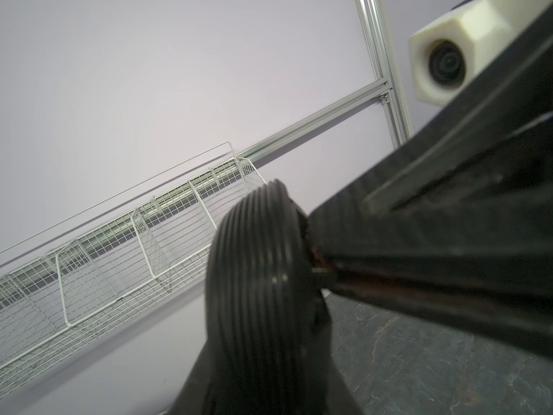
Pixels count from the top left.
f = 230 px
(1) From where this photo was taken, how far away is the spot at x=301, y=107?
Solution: 55.9 cm.
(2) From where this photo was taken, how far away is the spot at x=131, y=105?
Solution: 41.6 cm.
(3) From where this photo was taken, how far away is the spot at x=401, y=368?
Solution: 40.4 cm.
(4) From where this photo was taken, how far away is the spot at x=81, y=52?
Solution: 37.4 cm.
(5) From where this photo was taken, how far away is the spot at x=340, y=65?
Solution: 59.0 cm.
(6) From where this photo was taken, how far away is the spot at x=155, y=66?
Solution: 42.4 cm.
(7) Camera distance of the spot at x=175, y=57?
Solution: 43.6 cm.
